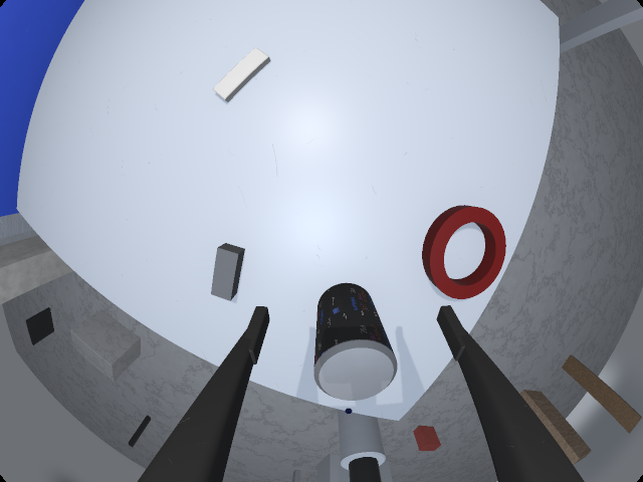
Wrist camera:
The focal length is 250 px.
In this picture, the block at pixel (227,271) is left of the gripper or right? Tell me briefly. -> Left!
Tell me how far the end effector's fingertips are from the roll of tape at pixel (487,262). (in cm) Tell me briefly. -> Approximately 25.7 cm.
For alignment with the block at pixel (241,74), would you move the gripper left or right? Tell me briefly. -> Left.
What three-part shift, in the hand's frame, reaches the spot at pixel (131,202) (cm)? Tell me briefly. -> It's 28.0 cm left, 0.5 cm up and 17.7 cm forward.
